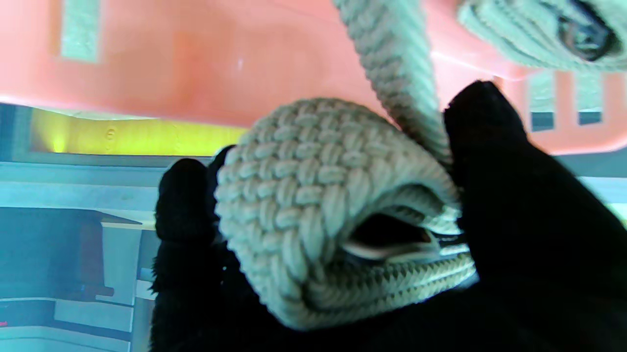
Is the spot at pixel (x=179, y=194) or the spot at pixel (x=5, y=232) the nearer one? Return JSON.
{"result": "spot at pixel (x=179, y=194)"}
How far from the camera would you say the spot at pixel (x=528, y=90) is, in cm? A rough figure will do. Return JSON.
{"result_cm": 16}
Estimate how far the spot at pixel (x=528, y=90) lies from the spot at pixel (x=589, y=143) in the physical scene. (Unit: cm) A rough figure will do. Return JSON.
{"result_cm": 4}
